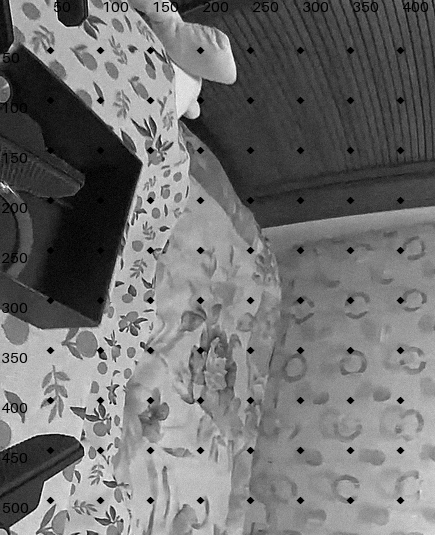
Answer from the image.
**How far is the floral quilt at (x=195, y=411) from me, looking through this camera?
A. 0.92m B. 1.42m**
A.

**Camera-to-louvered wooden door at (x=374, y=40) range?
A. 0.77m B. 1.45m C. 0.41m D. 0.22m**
A.

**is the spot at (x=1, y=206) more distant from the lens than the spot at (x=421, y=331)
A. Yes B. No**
B.

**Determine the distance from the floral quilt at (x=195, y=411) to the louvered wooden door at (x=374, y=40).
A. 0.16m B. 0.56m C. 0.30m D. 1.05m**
D.

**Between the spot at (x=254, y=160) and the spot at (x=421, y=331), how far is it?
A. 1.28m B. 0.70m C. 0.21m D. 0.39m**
A.

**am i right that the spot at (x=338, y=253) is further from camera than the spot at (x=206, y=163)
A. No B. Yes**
B.

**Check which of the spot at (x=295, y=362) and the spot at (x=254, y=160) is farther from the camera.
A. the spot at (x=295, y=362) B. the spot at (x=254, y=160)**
A.

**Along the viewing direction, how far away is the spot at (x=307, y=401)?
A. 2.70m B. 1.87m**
B.

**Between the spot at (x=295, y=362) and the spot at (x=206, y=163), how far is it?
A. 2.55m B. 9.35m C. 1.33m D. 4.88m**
C.

